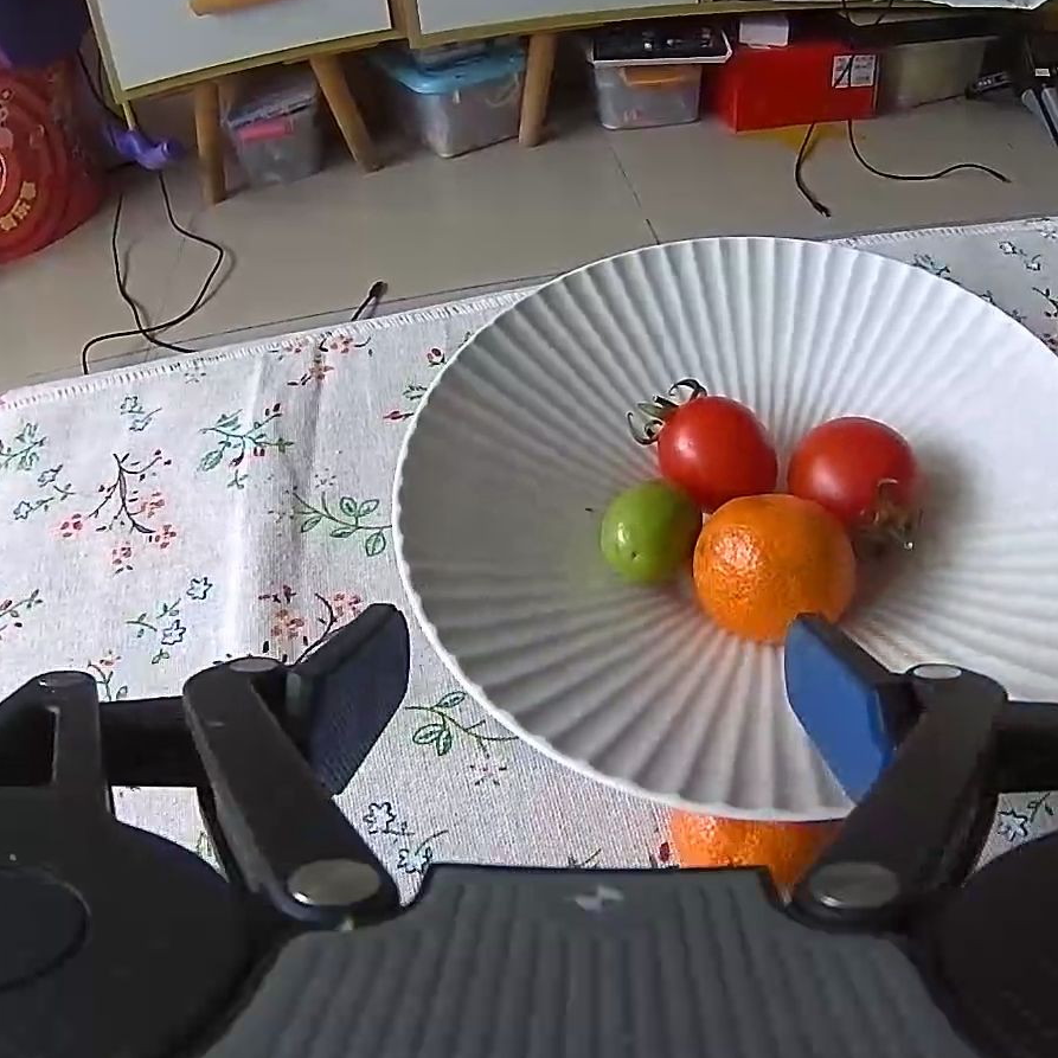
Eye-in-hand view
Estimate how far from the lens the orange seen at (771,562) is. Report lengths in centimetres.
21.5 cm
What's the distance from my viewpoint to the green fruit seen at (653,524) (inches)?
9.2 in
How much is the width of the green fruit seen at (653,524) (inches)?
1.0 in
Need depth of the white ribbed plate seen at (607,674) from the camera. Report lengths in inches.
8.3 in
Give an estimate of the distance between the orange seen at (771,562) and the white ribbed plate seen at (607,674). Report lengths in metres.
0.049 m
